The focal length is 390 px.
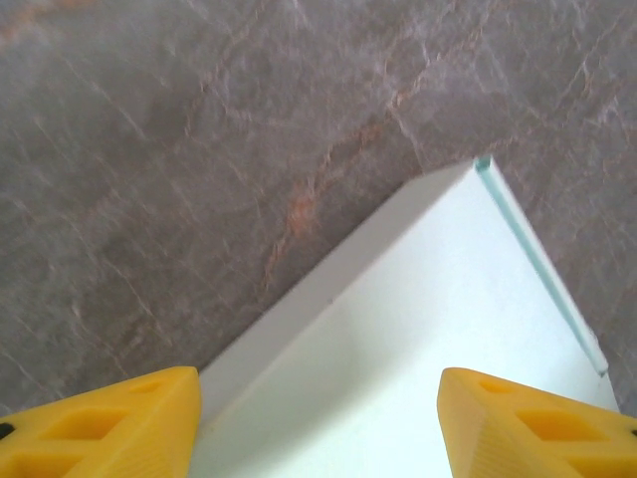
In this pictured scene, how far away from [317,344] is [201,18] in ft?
0.39

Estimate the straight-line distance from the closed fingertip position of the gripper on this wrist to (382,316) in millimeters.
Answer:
29

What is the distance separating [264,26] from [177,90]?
0.04m

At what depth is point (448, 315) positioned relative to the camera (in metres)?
0.12

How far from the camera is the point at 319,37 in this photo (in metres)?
0.16

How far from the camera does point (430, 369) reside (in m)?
0.12

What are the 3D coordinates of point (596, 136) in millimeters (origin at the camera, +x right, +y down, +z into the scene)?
(164, -60, 225)

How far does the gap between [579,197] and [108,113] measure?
23.4 centimetres

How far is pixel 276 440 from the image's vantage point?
9.7 centimetres

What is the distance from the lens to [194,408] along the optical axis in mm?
91

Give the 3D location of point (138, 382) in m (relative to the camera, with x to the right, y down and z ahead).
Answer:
(-0.036, 0.030, 0.081)

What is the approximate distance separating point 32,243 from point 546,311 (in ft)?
0.56

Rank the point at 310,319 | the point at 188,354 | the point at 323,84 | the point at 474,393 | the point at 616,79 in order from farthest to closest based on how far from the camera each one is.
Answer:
the point at 616,79 > the point at 323,84 > the point at 188,354 > the point at 310,319 > the point at 474,393

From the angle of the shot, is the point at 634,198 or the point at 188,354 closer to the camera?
the point at 188,354

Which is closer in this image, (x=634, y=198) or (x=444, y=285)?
(x=444, y=285)

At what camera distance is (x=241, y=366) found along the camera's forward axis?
0.367ft

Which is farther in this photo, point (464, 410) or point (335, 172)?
point (335, 172)

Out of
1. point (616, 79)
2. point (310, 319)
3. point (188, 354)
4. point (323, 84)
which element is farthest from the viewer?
point (616, 79)

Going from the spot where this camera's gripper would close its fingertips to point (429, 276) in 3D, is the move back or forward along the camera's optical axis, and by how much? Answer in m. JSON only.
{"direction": "forward", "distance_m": 0.026}

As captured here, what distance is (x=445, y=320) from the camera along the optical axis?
121 millimetres

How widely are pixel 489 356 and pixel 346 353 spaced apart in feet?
0.18

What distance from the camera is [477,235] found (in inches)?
5.01

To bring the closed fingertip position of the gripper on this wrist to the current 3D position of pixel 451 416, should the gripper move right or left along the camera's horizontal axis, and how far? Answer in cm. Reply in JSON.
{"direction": "right", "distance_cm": 2.9}

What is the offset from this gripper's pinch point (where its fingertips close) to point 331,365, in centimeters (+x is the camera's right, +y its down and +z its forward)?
(0.4, -0.1, 1.1)

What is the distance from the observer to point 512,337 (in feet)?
0.44

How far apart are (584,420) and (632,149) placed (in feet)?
0.80

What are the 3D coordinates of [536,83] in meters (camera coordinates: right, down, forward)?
(0.119, -0.083, 0.207)
